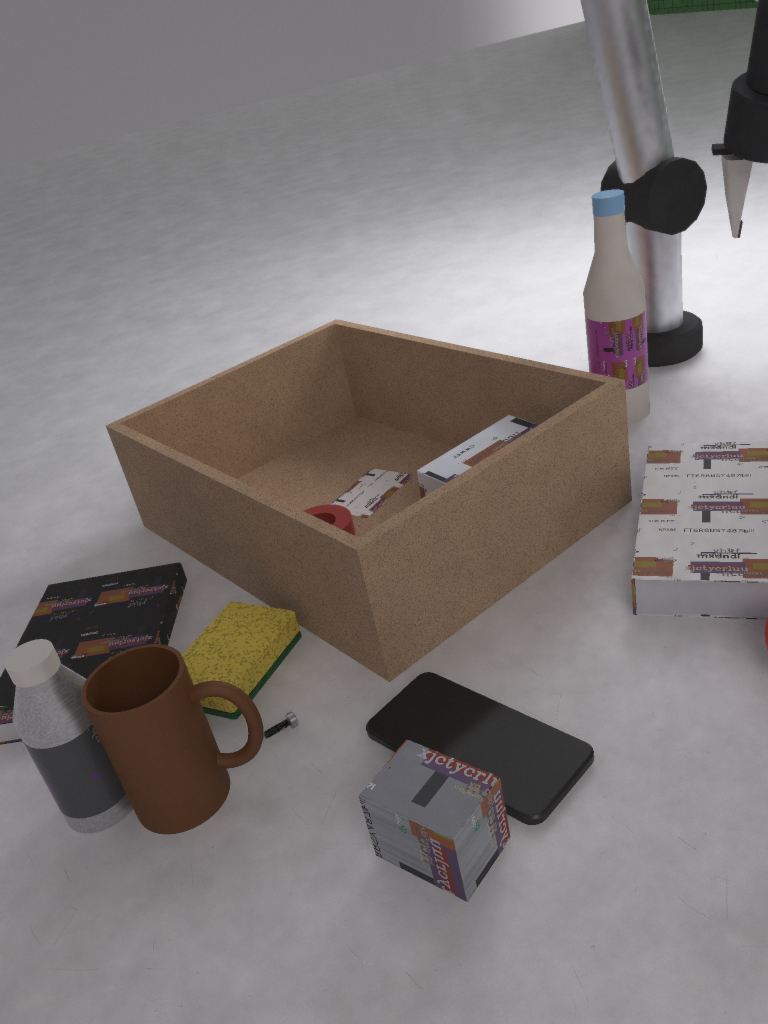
Give the 3D distance separating the card at (371, 491) and the sponge at (241, 651). [mm] No need to be exact. Return JSON.
=> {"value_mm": 278}
If you measured from the camera, how much farther would the card at (371, 491) be than the box at (436, 818)? [mm] No need to be exact. Return JSON.
=> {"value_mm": 430}
Please tell me the depth of the bottle at (64, 739) as seen from the camera. [mm] No need to be exact. Return JSON.
=> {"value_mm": 561}
Give me the depth of the spot at pixel (293, 355). [mm] No need to be exact. Return JSON.
=> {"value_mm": 1007}
I'd like the distance from the camera to the spot at pixel (654, 275). [mm] No need to be exact. Return JSON.
=> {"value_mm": 1015}
What's the distance to the sponge at (241, 651) from the camera position? [mm] No need to be exact. Return JSON.
=> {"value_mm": 694}
How far would I have to move to get from the spot at pixel (694, 579) to the bottle at (64, 739) in a straight line? [mm] No need to be exact. Return JSON.
=> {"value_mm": 444}
camera to the spot at pixel (758, 178) distance pls
[mm] No need to be exact. Return JSON.
=> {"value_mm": 1661}
